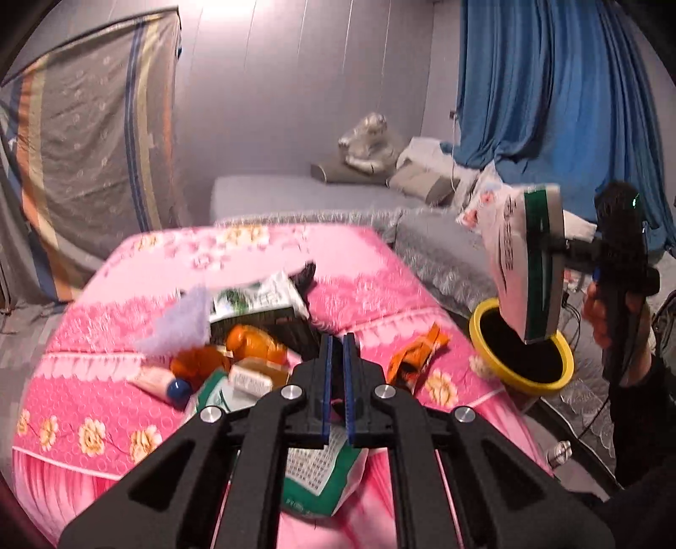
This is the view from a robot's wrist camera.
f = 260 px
[request] What's the length of the vector from the sofa at (444,249) to the shiny bag at (368,144)? (in millimetres) Return JSON.
[reply] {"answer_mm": 1249}
[request] Tell me whether the sofa at (444,249) is closer to the camera than point (331,57). Return JSON.
[reply] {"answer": true}
[request] the camera and the tissue pack at (528,262) more than 100 millimeters apart? Return JSON.
[reply] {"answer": true}
[request] Can you measure point (473,189) to the bin at (522,380)? (in millimetres) Return JSON.
[reply] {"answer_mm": 1559}
[request] Compared with the grey bed at (296,194), is the bin at (522,380) farther from the camera? Return JSON.
[reply] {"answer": false}
